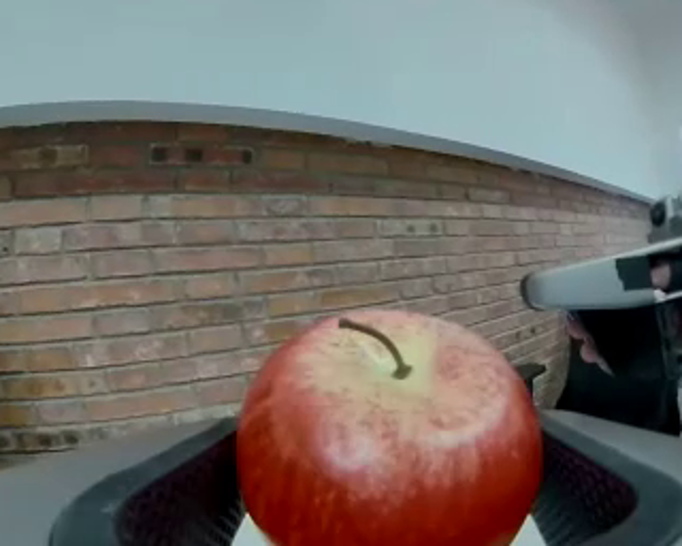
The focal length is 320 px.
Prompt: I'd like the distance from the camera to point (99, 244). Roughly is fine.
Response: ~0.58 m.

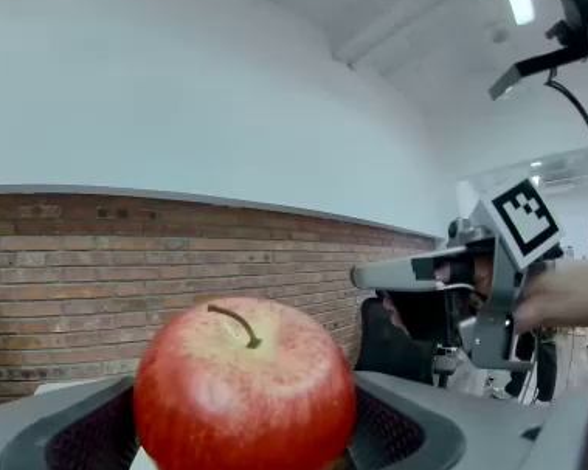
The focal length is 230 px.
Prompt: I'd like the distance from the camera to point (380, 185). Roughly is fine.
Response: ~1.69 m.

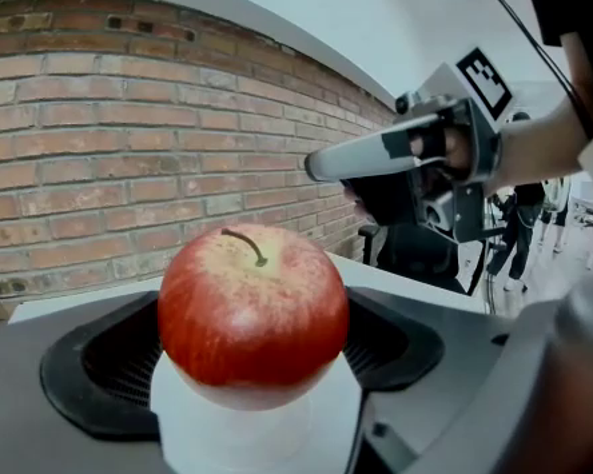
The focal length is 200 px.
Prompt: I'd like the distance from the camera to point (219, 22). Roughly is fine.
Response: ~0.33 m.

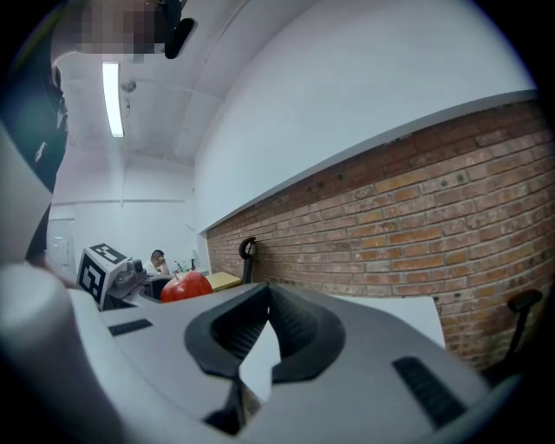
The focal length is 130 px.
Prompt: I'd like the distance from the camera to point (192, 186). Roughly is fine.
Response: ~2.35 m.

